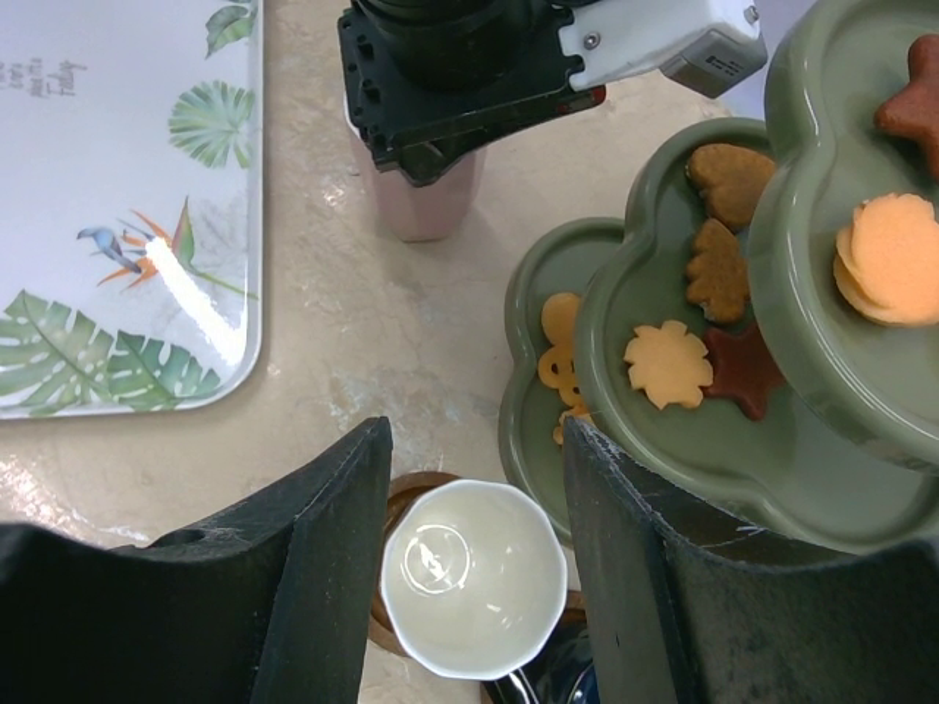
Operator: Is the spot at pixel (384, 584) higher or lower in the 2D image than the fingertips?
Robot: The spot at pixel (384, 584) is lower in the 2D image.
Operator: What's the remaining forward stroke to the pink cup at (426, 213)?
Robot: 23.1 cm in the pointing direction.
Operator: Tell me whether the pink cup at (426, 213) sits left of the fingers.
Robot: yes
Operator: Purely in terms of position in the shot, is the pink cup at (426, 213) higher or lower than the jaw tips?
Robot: The pink cup at (426, 213) is higher in the shot.
